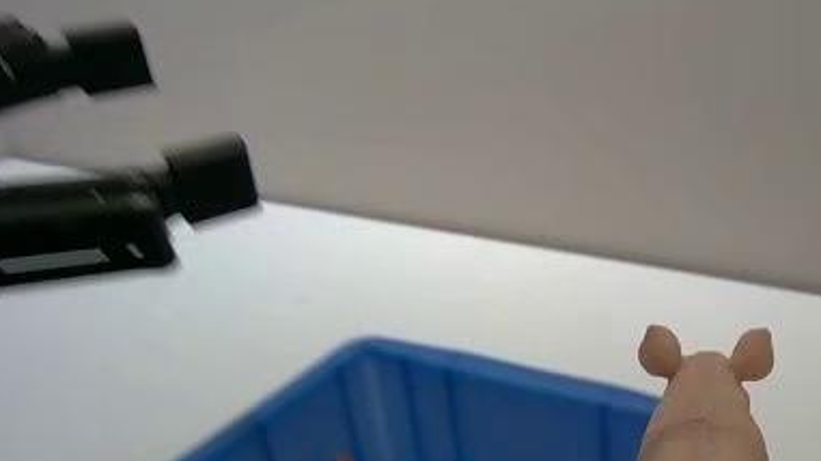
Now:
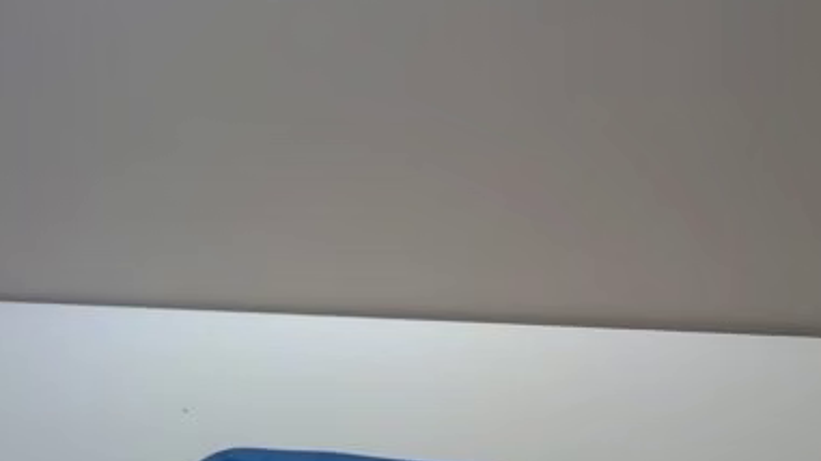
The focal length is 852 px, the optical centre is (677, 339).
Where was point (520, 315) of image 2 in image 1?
[623, 252]
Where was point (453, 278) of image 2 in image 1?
[563, 208]
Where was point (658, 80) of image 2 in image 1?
[800, 34]
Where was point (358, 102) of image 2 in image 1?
[497, 22]
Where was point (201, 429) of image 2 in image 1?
[316, 321]
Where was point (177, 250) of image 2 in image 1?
[298, 148]
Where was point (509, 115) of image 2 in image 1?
[645, 52]
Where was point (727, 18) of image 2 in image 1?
out of view
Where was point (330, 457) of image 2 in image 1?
[467, 357]
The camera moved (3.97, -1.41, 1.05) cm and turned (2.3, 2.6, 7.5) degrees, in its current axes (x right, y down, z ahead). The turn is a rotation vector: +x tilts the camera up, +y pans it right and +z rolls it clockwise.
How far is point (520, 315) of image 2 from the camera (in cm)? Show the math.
In image 1: (623, 252)
Lens distortion: small
Without the rotation = (623, 252) rotated by (-2.3, -2.6, -7.5) degrees = (576, 296)
Shift in x = 576 − 520 = 56 px
Pixels from centre = 576 − 677 = -101 px
Depth = (focal length × move right − pixels from centre × move ahead) / shift = (852 × 3.97 − (-101) × 1.05) / 56 = (3382.44 − (-106.05)) / 56 = 3488.49 / 56 = 62.3 cm
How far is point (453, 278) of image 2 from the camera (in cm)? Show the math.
In image 1: (563, 208)
Lens distortion: small
Without the rotation = (563, 208) rotated by (-2.3, -2.6, -7.5) degrees = (510, 260)
Shift in x = 510 − 453 = 57 px
Pixels from centre = 510 − 677 = -167 px
Depth = (focal length × move right − pixels from centre × move ahead) / shift = (852 × 3.97 − (-167) × 1.05) / 57 = (3382.44 − (-175.35)) / 57 = 3557.79 / 57 = 62.4 cm
